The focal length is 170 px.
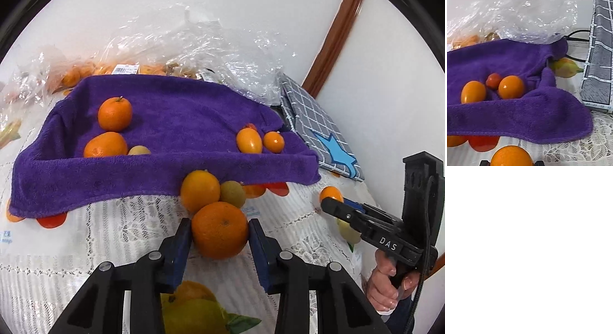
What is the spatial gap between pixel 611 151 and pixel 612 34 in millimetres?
206

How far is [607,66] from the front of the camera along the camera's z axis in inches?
8.81

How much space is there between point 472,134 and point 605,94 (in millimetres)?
150

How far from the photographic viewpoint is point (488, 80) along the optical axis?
0.230m

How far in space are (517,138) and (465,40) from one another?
339mm

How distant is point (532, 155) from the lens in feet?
0.474

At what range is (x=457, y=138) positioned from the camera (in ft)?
0.578

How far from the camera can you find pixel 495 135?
170 millimetres

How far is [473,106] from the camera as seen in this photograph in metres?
0.163

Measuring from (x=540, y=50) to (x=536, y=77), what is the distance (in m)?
0.058

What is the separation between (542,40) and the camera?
278 mm

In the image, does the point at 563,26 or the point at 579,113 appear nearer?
the point at 579,113

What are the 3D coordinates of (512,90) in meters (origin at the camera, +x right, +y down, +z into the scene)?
(-0.020, 0.009, 0.195)

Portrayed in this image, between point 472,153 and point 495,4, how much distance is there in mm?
364

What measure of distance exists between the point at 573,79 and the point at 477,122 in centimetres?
14.8

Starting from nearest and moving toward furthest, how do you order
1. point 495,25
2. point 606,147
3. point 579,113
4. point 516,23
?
point 606,147 < point 579,113 < point 516,23 < point 495,25

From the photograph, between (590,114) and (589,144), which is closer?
(589,144)

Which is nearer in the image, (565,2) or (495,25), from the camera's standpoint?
(565,2)

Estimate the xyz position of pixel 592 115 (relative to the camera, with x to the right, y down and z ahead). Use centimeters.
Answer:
(6.7, 3.2, 17.1)

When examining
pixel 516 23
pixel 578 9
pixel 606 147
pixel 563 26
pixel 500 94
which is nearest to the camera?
pixel 606 147

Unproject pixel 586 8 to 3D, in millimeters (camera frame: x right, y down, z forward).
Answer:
(170, -230, 456)

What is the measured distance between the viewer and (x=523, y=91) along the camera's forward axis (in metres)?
0.201

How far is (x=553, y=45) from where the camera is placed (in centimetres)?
27.6
